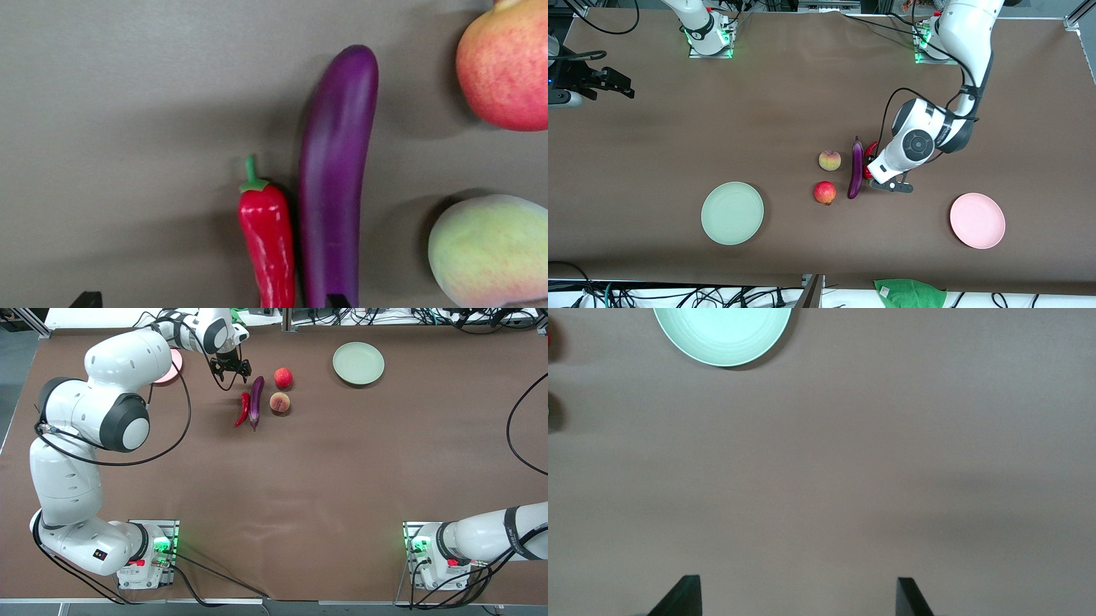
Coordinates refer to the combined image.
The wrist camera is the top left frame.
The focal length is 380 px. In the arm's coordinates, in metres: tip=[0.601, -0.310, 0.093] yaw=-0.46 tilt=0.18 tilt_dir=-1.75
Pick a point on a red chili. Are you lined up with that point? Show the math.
Red chili: at (268, 270)
Going straight down, the gripper lands at: (216, 211)
Error right in the picture ~ 0.033 m
Error up in the picture ~ -0.033 m
Picture right, in the arm's axes = (cos(yaw), sin(yaw)) = (cos(-0.46), sin(-0.46)) = (0.896, -0.444)
Picture up, in the arm's axes = (-sin(yaw), cos(yaw)) = (0.444, 0.896)
Move = error right * picture right + error up * picture up = 0.033 * (0.896, -0.444) + (-0.033) * (0.444, 0.896) = (0.015, -0.044) m
Goal = tip + move = (0.601, -0.310) + (0.015, -0.044) = (0.616, -0.354) m
Length of the move = sqrt(0.015**2 + (-0.044)**2) = 0.046 m
Lined up (within 0.02 m)? 0.046 >= 0.02, so no
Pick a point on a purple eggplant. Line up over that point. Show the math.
Purple eggplant: at (334, 193)
Going straight down, the gripper lands at: (216, 211)
Error right in the picture ~ 0.071 m
Error up in the picture ~ 0.023 m
Picture right, in the arm's axes = (cos(yaw), sin(yaw)) = (cos(-0.46), sin(-0.46)) = (0.896, -0.444)
Picture up, in the arm's axes = (-sin(yaw), cos(yaw)) = (0.444, 0.896)
Move = error right * picture right + error up * picture up = 0.071 * (0.896, -0.444) + 0.023 * (0.444, 0.896) = (0.074, -0.011) m
Goal = tip + move = (0.601, -0.310) + (0.074, -0.011) = (0.675, -0.321) m
Length of the move = sqrt(0.074**2 + (-0.011)**2) = 0.075 m
Lined up before the move (within 0.02 m)? 0.075 >= 0.02, so no
